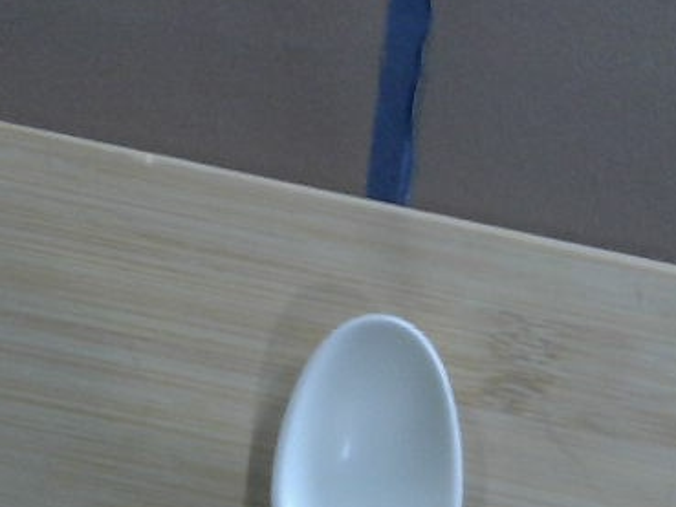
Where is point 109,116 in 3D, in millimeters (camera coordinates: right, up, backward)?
(-48, 29, -180)

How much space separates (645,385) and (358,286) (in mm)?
58

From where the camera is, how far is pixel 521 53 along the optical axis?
188 millimetres

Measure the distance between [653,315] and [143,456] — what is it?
0.100 m

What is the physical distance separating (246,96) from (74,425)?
3.02 inches

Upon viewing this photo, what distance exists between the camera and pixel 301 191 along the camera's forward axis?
0.165m

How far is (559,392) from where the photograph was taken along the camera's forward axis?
16.1cm

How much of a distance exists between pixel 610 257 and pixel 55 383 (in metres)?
0.108

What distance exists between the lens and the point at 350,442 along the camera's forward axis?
151mm

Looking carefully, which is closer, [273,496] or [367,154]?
[273,496]

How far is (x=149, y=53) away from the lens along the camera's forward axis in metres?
0.183

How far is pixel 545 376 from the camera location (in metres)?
0.162

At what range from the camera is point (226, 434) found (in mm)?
157

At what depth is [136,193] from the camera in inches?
6.40

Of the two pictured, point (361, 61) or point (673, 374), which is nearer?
point (673, 374)

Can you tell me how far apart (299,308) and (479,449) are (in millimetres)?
43

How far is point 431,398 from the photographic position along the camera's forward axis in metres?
0.152

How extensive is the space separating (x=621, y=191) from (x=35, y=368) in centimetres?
12.5

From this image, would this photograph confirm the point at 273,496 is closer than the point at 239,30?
Yes

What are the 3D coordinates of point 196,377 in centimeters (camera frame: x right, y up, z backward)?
(-2.6, -2.3, -15.8)

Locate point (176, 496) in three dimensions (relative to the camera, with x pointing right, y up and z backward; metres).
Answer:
(-0.030, -0.045, -0.154)
